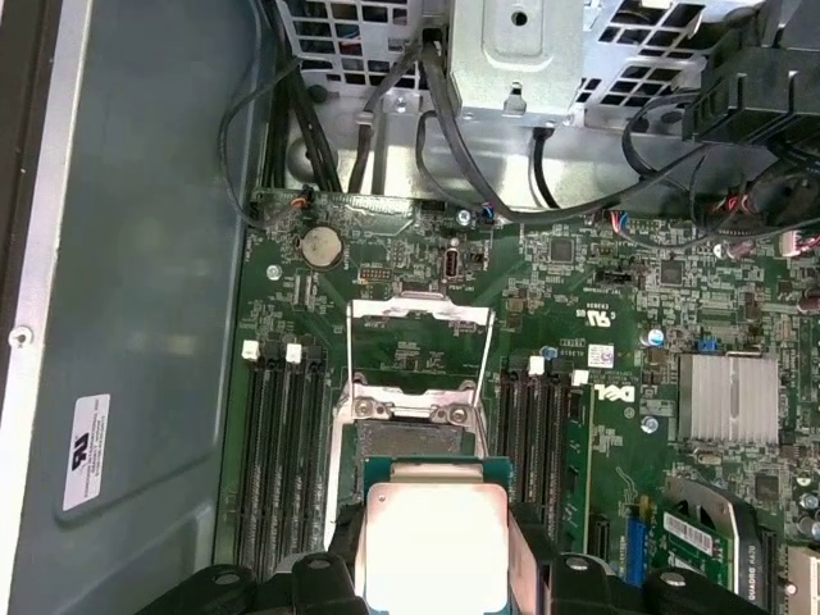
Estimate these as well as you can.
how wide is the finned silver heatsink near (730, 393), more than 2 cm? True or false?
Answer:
True.
